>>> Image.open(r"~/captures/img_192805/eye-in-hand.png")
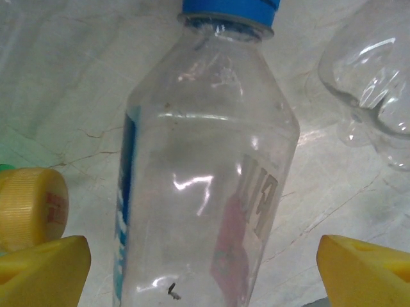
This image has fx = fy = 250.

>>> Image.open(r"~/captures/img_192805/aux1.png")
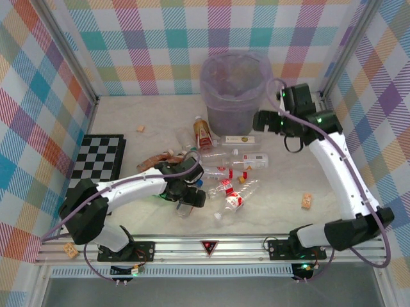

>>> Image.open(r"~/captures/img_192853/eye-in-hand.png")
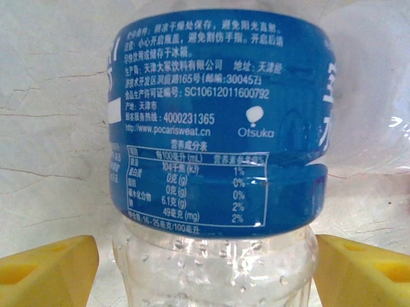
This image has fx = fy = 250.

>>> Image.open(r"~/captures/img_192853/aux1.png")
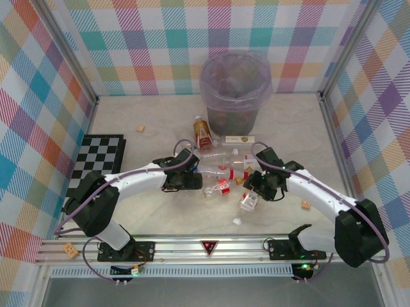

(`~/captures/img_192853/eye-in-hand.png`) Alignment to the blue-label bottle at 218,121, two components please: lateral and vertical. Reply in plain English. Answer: To center the blue-label bottle at 218,121 on the tool axis, the gripper moves 0.2 cm right and 5.7 cm up.
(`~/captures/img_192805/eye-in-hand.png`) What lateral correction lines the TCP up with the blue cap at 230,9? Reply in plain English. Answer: To be in line with the blue cap at 230,9, the fingertips should slide 0.7 cm right.
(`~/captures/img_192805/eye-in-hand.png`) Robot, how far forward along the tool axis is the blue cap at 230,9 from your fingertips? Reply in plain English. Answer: In the gripper's forward direction, the gap from the tips to the blue cap at 230,9 measures 1.2 cm.
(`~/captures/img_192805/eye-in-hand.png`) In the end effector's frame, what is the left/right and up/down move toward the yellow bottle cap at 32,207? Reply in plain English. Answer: The lateral and vertical move bringing the gripper in line with the yellow bottle cap at 32,207 is 5.4 cm left and 2.3 cm up.
